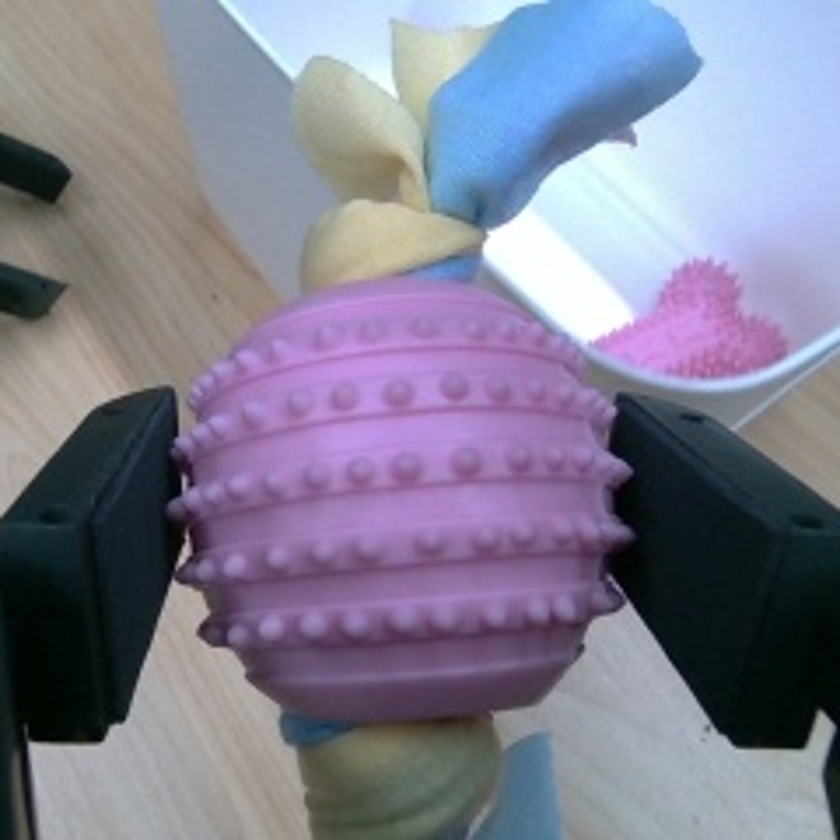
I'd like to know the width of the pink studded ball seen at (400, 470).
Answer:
about 5.1 cm
